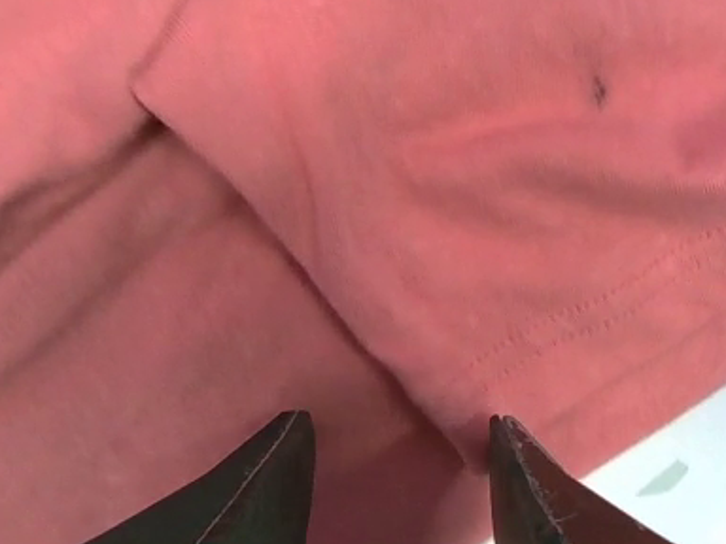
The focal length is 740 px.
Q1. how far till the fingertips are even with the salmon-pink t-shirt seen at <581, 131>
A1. Looks like 4.5 cm.

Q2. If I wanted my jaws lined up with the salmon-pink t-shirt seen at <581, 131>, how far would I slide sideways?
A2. 3.7 cm to the right, approximately.

